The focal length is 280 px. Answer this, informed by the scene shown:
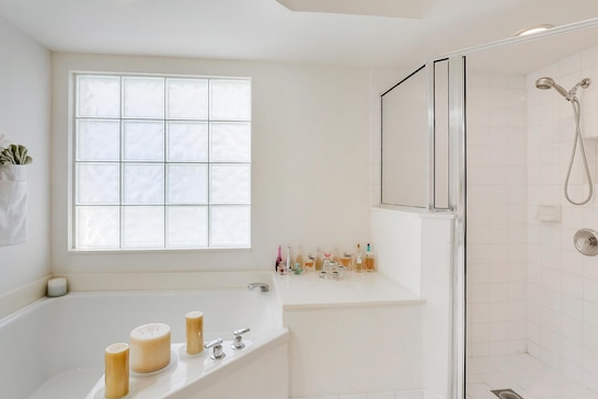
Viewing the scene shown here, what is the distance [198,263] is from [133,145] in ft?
3.15

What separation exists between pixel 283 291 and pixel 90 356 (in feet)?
4.26

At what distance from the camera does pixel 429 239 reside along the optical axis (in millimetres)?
1513

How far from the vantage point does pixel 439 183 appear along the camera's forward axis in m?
1.57

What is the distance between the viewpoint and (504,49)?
159 centimetres

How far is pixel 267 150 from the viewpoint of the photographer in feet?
6.68

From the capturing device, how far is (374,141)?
2153 millimetres

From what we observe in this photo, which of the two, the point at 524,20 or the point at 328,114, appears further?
the point at 328,114

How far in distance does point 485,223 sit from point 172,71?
2365 millimetres

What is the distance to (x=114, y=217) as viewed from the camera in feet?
6.38

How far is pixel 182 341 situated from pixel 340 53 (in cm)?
218

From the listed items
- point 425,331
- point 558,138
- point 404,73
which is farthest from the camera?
point 404,73

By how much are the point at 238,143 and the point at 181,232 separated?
780mm

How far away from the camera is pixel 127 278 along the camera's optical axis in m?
1.87

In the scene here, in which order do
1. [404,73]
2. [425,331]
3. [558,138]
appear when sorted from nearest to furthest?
[425,331] → [558,138] → [404,73]

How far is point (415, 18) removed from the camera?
1502 mm

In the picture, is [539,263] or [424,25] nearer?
[424,25]

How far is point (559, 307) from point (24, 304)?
3.22 meters

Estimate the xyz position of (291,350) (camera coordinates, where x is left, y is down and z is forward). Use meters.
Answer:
(0.04, 0.74, 1.41)

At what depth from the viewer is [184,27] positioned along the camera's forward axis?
156cm

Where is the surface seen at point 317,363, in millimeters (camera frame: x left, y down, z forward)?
(-84, 816, 1425)

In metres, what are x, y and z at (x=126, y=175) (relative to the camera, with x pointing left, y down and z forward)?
(1.23, -0.17, 1.95)

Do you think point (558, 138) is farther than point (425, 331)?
Yes
